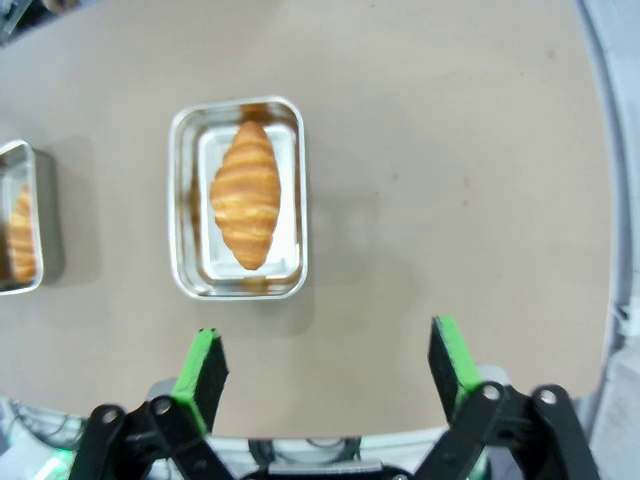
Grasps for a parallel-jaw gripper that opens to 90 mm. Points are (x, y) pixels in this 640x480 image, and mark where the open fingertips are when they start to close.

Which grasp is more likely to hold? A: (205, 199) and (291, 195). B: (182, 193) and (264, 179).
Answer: A

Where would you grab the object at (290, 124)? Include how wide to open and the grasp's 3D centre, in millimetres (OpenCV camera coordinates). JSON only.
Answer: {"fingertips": [[206, 201], [291, 197]], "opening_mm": 87, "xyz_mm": [-72, -48, 352]}

